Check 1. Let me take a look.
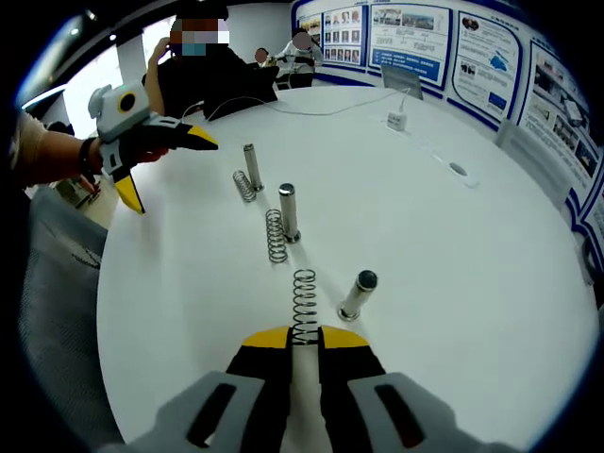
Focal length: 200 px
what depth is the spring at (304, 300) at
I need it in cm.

about 14.6 cm

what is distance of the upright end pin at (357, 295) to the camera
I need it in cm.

about 10.1 cm

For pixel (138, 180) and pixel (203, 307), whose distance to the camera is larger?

pixel (138, 180)

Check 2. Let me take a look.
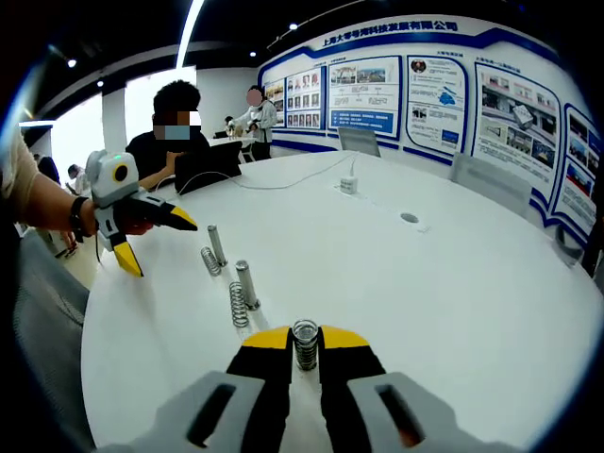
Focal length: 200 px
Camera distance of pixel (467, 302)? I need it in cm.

about 17.8 cm

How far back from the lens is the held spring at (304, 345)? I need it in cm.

about 11.3 cm

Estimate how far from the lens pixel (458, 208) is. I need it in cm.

about 43.8 cm

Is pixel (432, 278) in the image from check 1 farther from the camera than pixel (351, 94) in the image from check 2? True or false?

false

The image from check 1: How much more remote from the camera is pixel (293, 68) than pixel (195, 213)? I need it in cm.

about 150.1 cm

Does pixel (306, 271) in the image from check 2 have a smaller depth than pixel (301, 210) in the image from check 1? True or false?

false

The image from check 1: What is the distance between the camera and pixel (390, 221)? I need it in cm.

about 19.6 cm

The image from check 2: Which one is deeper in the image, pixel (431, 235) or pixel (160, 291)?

pixel (431, 235)

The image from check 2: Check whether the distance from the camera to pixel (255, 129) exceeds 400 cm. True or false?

false

